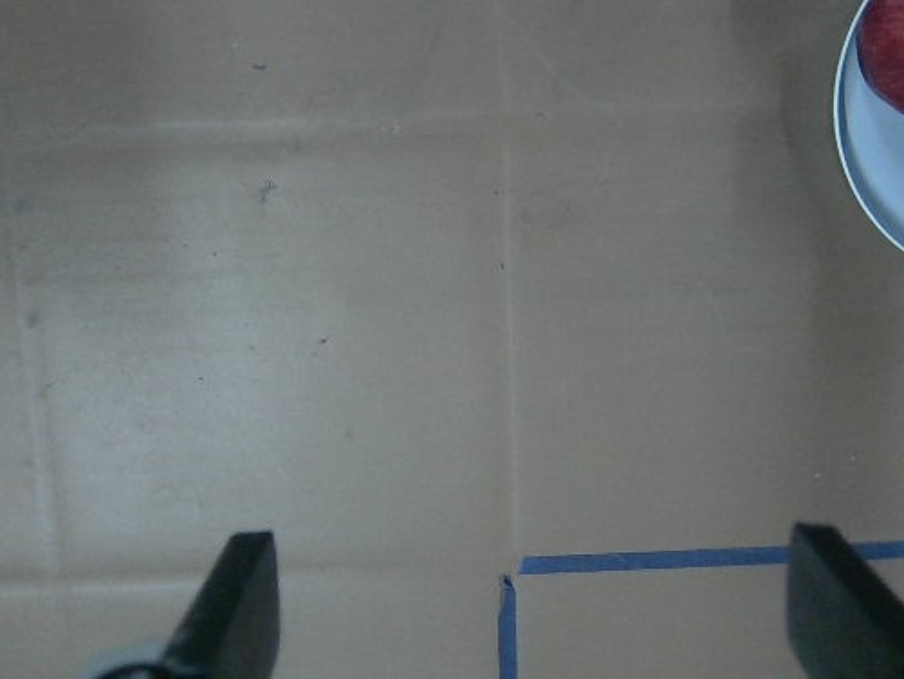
- Is it left or right that the plate seen at (881, 141) needs to move in order to be horizontally centred in the image?
- Left
- To avoid the plate seen at (881, 141), does the gripper need to move down or up in the image?
- Down
